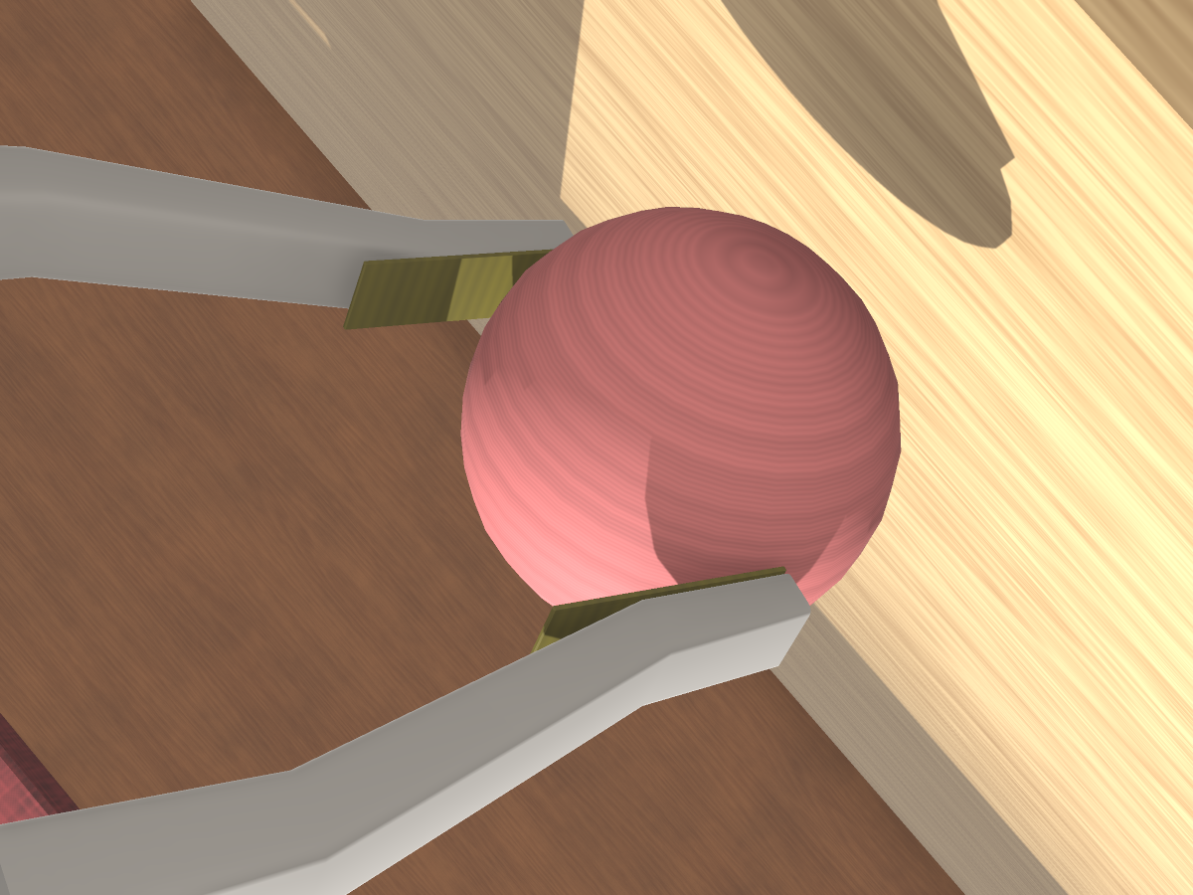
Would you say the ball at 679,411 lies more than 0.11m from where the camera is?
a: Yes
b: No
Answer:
a
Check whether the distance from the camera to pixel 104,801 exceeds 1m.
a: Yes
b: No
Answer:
a
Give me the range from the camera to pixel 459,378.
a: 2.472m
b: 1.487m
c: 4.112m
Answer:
b
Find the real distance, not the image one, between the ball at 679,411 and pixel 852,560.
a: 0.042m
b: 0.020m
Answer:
a
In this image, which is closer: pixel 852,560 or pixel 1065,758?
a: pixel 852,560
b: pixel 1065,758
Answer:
a
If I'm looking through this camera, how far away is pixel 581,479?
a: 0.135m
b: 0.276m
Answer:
b
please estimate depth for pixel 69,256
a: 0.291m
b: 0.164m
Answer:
a
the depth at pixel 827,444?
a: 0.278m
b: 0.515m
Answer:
a
